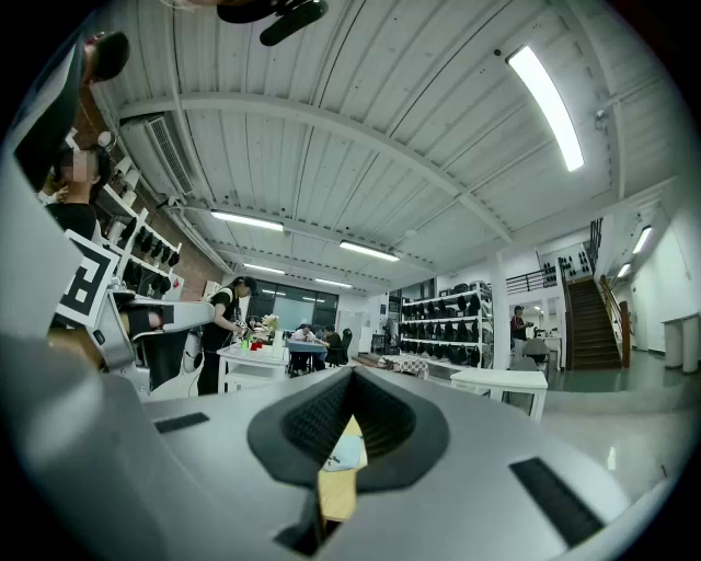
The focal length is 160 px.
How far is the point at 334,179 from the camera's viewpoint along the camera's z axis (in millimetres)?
1948

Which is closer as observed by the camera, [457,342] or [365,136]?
[365,136]

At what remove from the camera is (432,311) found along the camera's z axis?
3256mm

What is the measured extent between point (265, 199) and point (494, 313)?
172.55 inches

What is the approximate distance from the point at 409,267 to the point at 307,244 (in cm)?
274.8

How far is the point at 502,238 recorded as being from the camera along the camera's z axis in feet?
7.923

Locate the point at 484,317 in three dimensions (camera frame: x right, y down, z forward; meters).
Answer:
(2.178, 0.524, 2.315)

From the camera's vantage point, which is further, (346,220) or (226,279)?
(226,279)

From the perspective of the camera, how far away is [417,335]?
3.477 m

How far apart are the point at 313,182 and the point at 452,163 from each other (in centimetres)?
175.6

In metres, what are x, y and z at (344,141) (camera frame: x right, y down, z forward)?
(-0.098, -1.527, 1.433)

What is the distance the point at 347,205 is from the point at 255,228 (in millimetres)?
2178

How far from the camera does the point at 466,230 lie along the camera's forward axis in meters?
2.558

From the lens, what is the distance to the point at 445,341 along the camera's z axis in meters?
2.806

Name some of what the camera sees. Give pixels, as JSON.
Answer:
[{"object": "pouch", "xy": [343, 453]}, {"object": "yellowish tabletop", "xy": [338, 495]}]

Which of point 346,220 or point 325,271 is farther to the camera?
point 325,271

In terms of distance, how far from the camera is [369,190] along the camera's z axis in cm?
208.3

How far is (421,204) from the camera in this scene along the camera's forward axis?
7.170 feet
